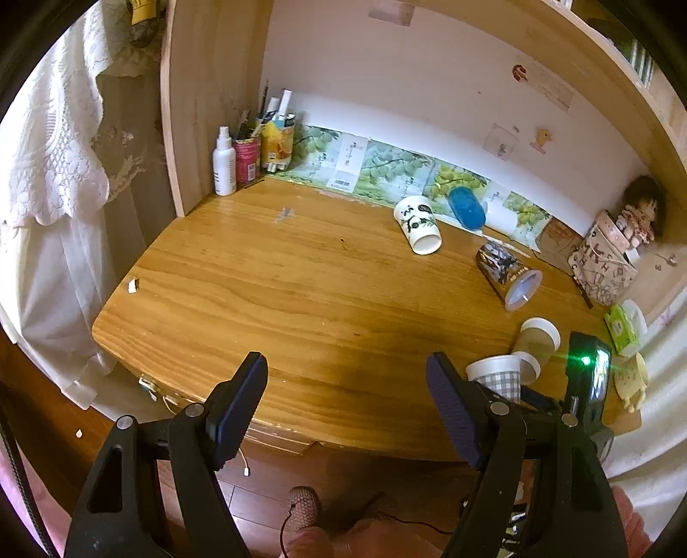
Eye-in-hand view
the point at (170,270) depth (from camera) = 12.3 inches
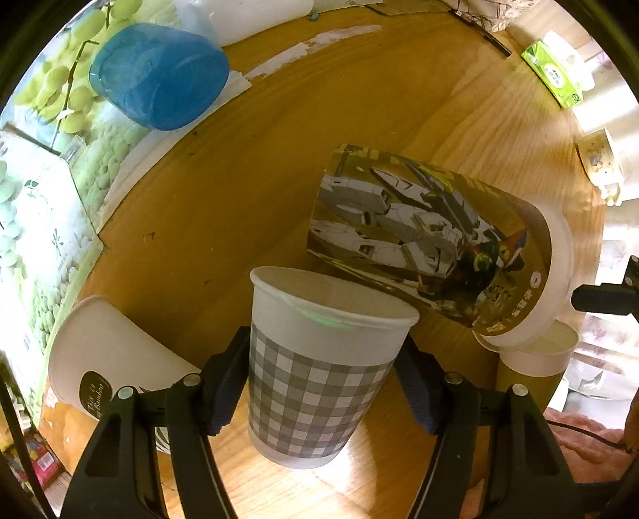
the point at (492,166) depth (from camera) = 7.5 inches
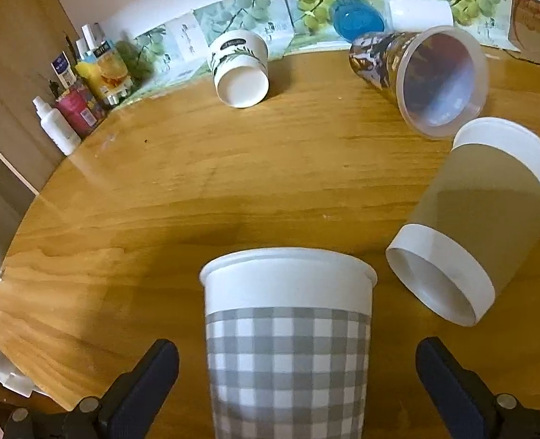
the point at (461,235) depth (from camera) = 3.4 inches
